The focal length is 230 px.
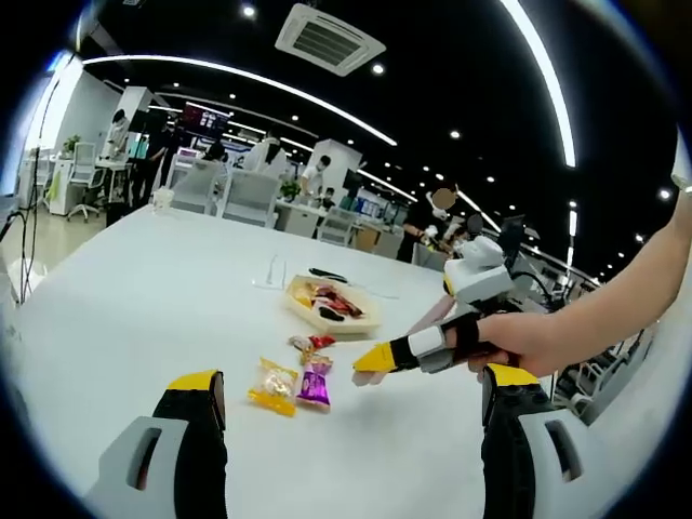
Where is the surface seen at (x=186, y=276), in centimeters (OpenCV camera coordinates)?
(-32.0, 2.3, 36.8)

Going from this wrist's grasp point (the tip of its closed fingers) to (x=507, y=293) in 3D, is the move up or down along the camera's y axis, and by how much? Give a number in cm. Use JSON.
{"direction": "up", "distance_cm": 2.1}

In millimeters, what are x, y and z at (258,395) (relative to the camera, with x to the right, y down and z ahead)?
(-94, 136, 198)

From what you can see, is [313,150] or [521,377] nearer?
[521,377]

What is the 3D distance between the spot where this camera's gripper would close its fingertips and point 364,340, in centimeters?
30.8

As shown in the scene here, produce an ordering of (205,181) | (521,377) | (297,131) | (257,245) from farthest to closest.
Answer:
1. (297,131)
2. (205,181)
3. (257,245)
4. (521,377)

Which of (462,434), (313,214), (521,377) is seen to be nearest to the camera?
(521,377)

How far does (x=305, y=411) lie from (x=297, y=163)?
638.1 centimetres

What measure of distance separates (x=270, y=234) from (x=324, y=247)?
0.273 m

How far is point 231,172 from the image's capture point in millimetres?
1494

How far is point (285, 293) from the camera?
1.340ft

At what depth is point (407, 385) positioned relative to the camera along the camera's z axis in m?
0.319

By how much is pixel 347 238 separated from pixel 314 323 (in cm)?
309.0

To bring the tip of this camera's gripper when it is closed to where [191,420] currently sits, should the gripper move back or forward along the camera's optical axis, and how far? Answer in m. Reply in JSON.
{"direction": "back", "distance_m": 0.071}

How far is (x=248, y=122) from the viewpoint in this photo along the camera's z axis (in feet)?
16.280

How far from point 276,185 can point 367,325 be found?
163.9 cm

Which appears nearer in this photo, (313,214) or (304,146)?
(313,214)

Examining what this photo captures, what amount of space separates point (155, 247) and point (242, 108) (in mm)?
5800

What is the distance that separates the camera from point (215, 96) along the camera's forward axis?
3.634m

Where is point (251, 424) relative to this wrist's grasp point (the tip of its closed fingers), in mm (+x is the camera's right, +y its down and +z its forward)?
(-94, 107, 46)

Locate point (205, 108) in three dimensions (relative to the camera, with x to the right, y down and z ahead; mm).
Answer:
(-1601, -1743, 1730)

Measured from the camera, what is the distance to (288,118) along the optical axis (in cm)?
470.0

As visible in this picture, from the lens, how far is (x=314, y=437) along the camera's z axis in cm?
18.4

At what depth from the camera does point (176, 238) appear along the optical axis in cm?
50.5

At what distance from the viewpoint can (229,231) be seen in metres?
0.755

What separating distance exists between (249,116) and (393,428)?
21.516 feet

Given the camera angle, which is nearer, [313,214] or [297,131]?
[313,214]
